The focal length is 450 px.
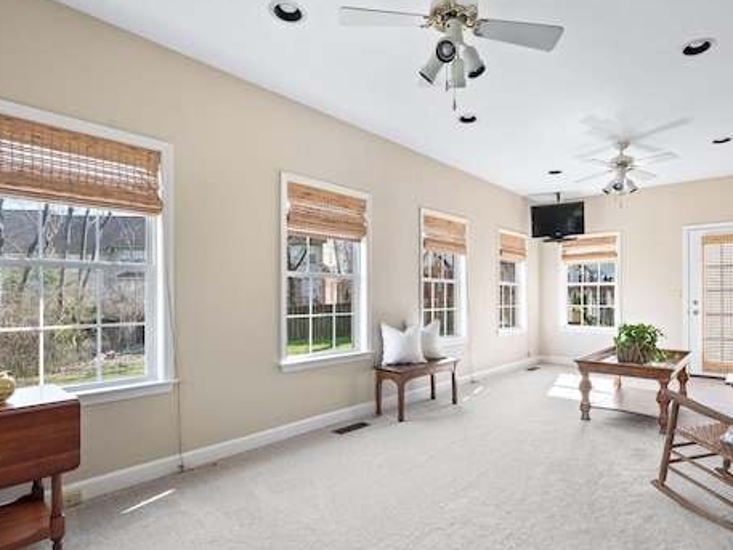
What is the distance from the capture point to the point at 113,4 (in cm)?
288

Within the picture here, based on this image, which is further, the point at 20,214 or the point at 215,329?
the point at 215,329

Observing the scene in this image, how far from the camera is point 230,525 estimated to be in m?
2.42

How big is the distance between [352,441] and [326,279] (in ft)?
4.89

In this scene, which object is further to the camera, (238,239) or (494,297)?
(494,297)

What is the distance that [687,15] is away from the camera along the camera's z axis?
2514 millimetres

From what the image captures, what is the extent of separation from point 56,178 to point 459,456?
10.1 feet

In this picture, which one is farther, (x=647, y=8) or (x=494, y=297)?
(x=494, y=297)

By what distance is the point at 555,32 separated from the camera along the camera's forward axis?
221 cm

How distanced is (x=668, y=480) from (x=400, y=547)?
1.84 m

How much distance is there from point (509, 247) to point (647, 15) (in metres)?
4.46

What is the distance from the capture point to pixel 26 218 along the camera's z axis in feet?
9.41

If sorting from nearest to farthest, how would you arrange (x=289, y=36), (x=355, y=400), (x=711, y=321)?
(x=289, y=36) → (x=355, y=400) → (x=711, y=321)

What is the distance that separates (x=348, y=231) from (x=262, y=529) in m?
2.70

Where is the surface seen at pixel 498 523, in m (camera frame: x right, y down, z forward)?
(0.69, 1.30, 2.26)

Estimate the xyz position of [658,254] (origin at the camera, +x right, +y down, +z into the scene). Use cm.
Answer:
(431, -31, 620)

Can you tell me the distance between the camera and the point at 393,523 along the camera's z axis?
91.7 inches

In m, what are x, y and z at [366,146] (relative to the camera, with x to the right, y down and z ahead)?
(0.03, -1.28, 4.65)

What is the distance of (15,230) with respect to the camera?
283 cm

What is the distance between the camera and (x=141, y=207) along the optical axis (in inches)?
124

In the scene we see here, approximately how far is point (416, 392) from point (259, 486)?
2.43m

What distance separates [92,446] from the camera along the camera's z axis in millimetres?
2869

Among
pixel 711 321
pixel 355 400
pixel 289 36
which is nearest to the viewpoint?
pixel 289 36
